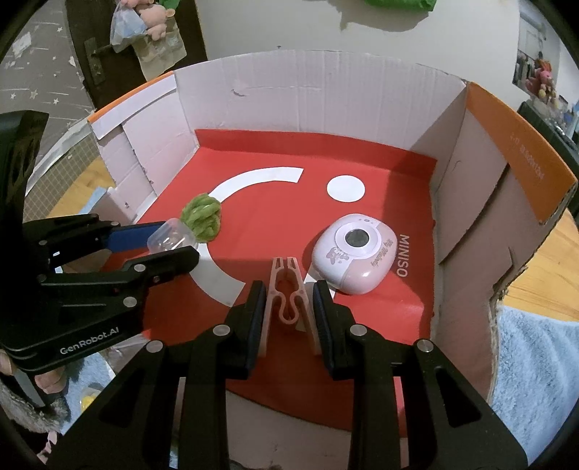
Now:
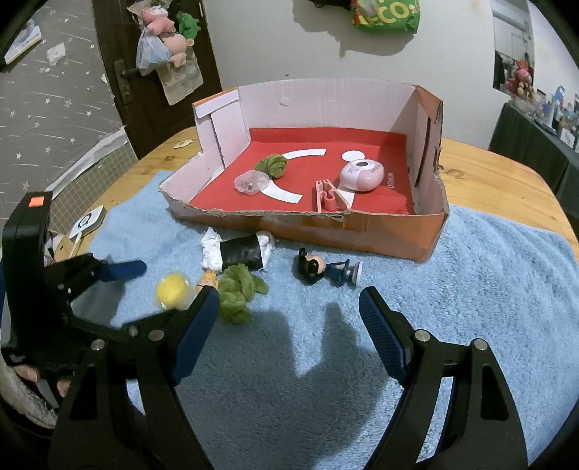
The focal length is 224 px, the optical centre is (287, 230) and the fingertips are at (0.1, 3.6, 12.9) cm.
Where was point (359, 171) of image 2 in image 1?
[349, 260]
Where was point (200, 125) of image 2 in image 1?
[105, 147]
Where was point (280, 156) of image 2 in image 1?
[213, 199]
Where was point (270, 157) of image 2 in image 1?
[197, 202]
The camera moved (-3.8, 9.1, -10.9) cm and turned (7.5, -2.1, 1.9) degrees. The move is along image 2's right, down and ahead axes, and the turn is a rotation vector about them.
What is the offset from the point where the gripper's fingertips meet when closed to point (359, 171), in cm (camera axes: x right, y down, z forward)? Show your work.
Match in image 1: (349, 260)
Lens distortion: small
Without the rotation = (349, 260) rotated by (-7.5, 2.1, -1.9) degrees = (361, 289)
Disparity in y = 289 - 171 = 118 px
Pixels from centre = 289 - 230 = 59 px
Depth = (focal length · move down - pixels from centre · move ahead) / disparity = (224 · 9.1 - 59 · (-10.9)) / 118 = (2038.4 - (-643.1)) / 118 = 2681.5 / 118 = 22.7 cm
Right of the camera ≈ 7.7 cm
Down from the camera ≈ -6.4 cm
From the fingertips = (right, down, depth) - fingertips = (7.7, -6.4, 22.7) - (0.1, 3.6, 12.9) = (7.6, -10.0, 9.8) cm
Between the fingers? no
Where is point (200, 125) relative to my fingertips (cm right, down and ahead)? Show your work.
Match in image 1: (105, 147)
Lens distortion: too large to triangulate
Depth by eye ≈ 25.7 cm
Right of the camera ≈ -11.6 cm
Down from the camera ≈ -14.0 cm
From the fingertips = (right, down, depth) - fingertips = (-11.6, -14.0, 25.7) - (0.1, 3.6, 12.9) = (-11.7, -17.6, 12.8) cm
Between the fingers? no
